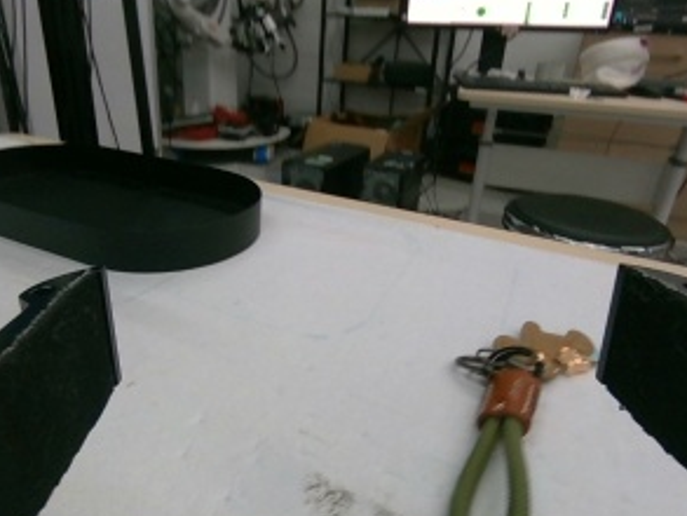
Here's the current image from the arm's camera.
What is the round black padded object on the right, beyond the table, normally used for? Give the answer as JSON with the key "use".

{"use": "sitting on"}

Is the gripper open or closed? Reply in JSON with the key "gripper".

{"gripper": "open"}

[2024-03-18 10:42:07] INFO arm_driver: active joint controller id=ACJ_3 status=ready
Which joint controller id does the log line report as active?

The active joint controller id is ACJ_3.

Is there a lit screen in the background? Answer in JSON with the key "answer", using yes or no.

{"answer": "yes"}

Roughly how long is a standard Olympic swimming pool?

A standard Olympic swimming pool is 50 metres long.

Would you say the spot at pixel (230, 71) or the keychain at (495, 451) is farther from the camera?

spot at pixel (230, 71)

